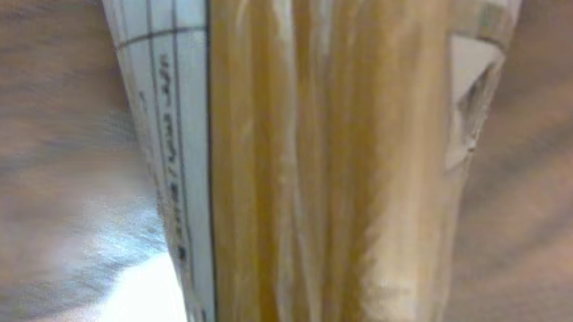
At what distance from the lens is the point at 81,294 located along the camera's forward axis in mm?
115

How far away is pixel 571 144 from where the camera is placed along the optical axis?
10.9 centimetres

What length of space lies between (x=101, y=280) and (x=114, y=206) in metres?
0.021

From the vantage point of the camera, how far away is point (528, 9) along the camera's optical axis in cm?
10.1

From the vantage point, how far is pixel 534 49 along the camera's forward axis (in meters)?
0.103

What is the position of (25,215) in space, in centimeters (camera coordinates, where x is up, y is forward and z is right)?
(-1.4, 10.9, -6.5)

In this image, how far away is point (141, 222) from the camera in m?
0.111

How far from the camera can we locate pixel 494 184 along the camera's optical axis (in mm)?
111

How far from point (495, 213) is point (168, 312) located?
0.307 feet

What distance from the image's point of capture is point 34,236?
0.364 feet

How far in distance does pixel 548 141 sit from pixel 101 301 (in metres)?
0.126

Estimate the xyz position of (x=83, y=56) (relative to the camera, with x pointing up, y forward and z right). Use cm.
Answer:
(2.4, 10.1, -4.6)

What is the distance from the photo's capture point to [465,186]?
111 mm

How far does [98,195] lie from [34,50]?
3.6cm

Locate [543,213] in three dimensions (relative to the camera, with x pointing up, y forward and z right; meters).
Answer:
(-0.014, 0.114, 0.071)

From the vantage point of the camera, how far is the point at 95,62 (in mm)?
101

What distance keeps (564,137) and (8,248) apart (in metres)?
0.147
